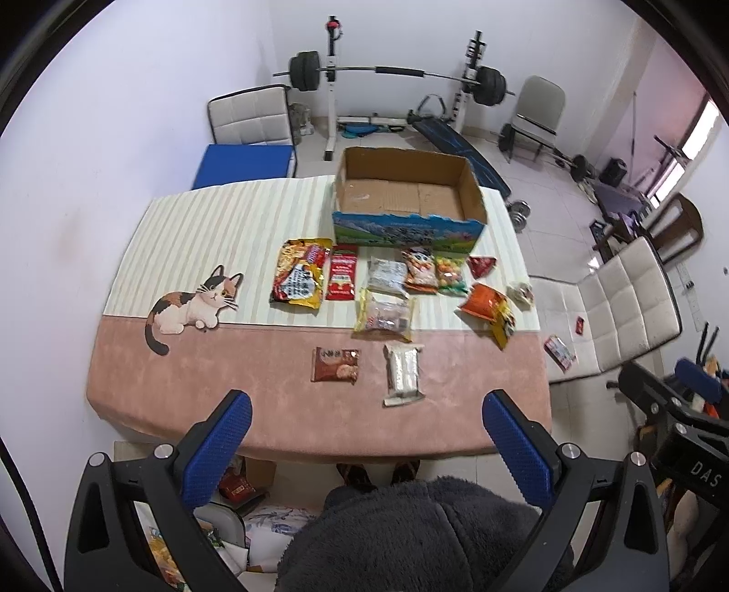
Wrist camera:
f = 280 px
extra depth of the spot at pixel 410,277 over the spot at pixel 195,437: 48.5 cm
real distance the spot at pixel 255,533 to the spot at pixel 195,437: 91.2 cm
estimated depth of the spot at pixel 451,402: 47.6 cm
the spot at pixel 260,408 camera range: 46.1 cm
